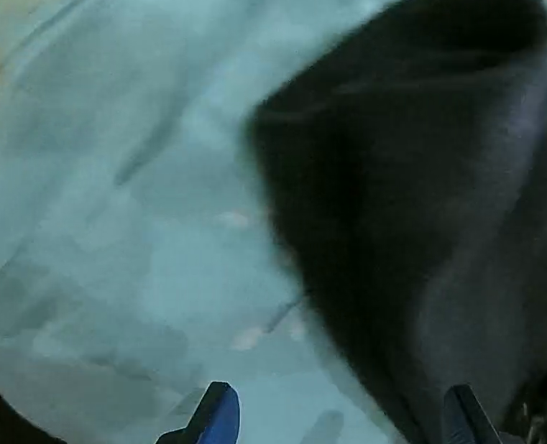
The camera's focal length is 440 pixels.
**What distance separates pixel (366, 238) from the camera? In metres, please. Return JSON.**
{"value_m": 0.148}

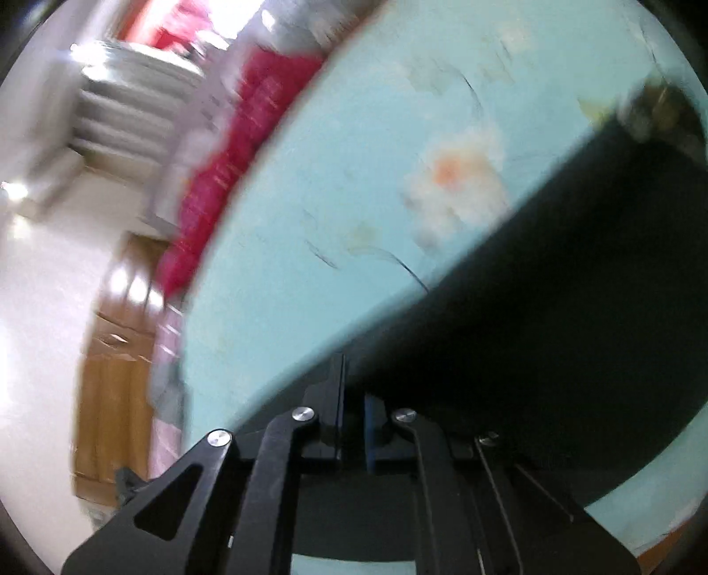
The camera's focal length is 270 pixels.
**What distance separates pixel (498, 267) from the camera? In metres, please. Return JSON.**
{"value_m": 0.103}

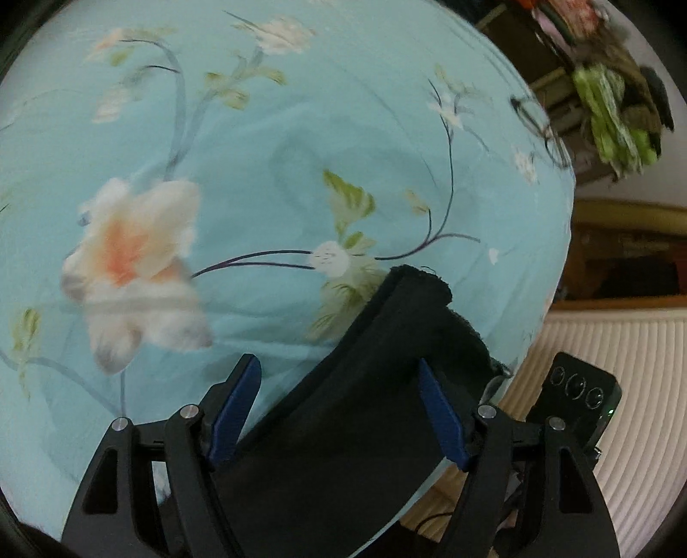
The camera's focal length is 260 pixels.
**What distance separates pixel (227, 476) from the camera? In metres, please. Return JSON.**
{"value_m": 0.117}

